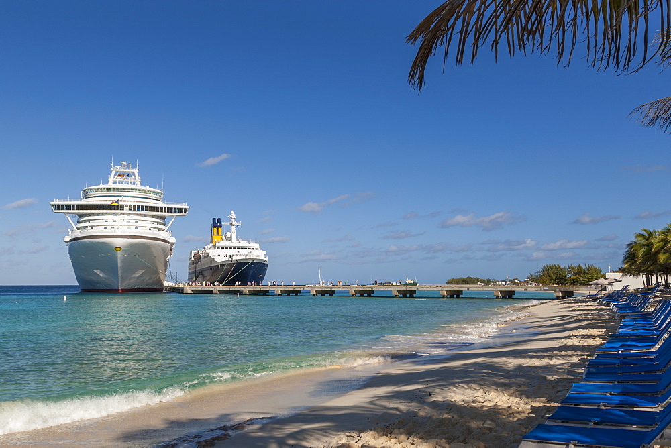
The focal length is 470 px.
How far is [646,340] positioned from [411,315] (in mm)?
20947

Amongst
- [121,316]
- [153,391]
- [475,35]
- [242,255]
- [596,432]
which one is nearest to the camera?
[475,35]

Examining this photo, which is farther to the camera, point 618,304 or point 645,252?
point 645,252

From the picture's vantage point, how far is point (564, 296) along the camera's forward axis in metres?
46.3

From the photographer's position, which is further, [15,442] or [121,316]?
[121,316]

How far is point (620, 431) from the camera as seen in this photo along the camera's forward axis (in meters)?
3.04

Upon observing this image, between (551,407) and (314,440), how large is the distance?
243 centimetres

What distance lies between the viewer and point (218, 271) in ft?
220

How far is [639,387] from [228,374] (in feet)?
24.9

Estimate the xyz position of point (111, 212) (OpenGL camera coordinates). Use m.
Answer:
(-23.49, 1.16, -49.12)

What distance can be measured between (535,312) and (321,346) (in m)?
18.5

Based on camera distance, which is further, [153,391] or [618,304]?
[618,304]

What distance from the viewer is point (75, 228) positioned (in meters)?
48.8

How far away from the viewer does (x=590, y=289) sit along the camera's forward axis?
144 ft

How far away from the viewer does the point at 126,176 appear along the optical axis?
58.0 metres

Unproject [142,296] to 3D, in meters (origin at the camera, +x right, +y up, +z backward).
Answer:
(-21.10, -7.89, -51.34)

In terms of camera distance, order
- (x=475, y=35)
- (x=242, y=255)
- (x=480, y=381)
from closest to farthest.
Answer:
1. (x=475, y=35)
2. (x=480, y=381)
3. (x=242, y=255)

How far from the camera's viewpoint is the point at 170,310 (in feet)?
105

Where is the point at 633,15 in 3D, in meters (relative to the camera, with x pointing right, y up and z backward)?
(1.49, 1.04, -2.34)

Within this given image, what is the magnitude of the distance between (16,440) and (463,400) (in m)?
5.48

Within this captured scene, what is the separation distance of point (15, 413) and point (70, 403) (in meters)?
0.74

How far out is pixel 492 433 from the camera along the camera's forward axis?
161 inches

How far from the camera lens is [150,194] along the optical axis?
55.3m
